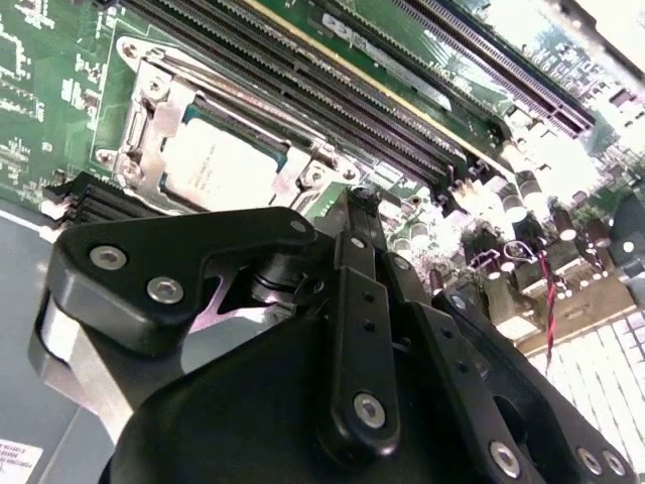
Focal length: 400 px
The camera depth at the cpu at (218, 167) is 166 millimetres.
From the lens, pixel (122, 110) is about 161 millimetres away.
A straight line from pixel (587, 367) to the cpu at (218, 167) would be 174 millimetres long.
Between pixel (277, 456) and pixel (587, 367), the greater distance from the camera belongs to pixel (587, 367).
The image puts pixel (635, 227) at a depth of 160 millimetres.
